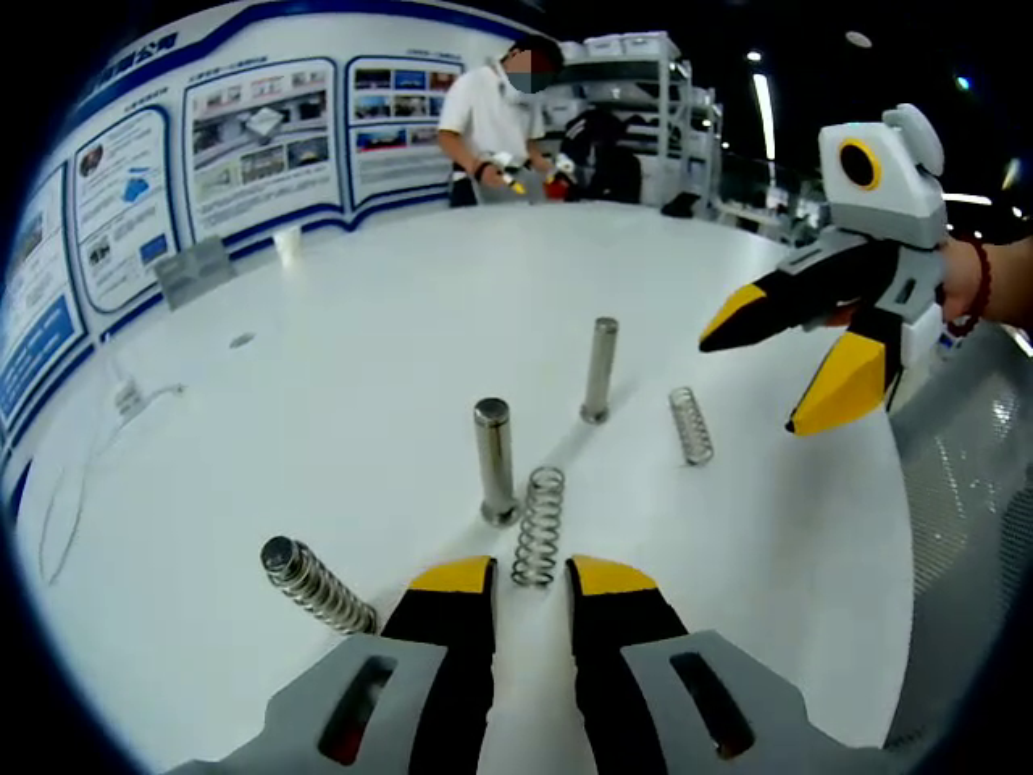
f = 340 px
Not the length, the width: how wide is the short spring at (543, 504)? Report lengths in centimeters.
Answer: 1.7 cm.
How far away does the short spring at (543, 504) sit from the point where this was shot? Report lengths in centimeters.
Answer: 14.5 cm.
